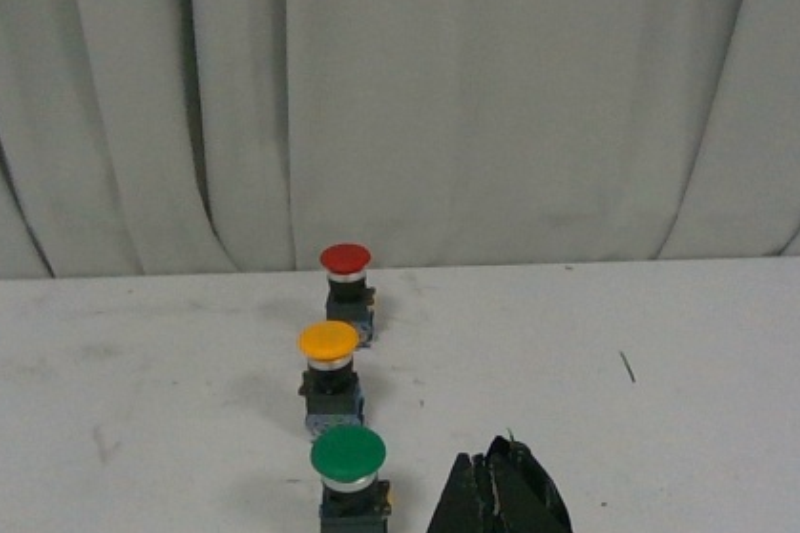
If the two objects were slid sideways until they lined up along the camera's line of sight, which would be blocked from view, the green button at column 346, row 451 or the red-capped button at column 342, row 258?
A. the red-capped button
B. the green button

A

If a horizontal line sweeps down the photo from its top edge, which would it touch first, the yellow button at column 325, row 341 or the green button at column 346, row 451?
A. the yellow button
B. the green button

A

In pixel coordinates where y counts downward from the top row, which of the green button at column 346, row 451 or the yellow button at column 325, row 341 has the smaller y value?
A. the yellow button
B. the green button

A

